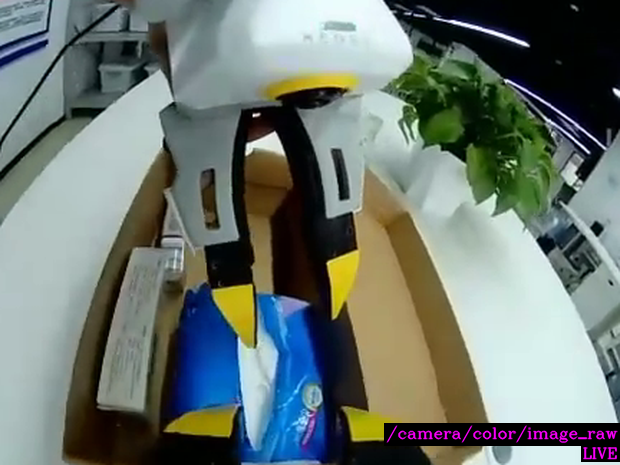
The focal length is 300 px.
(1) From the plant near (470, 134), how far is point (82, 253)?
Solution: 53.7 centimeters
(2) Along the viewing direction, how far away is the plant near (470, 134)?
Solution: 41.4 centimeters
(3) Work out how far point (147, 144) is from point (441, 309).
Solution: 46.7 centimeters
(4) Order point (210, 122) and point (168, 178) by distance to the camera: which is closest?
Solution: Point (210, 122)
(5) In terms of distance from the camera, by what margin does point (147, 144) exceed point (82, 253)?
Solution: 17.5 centimeters
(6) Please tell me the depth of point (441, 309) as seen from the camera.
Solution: 29.6 centimeters
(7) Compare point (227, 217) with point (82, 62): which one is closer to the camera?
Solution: Point (227, 217)
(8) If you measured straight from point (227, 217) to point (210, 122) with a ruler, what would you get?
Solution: 4.2 centimeters
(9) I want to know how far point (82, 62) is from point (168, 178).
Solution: 242.5 centimeters
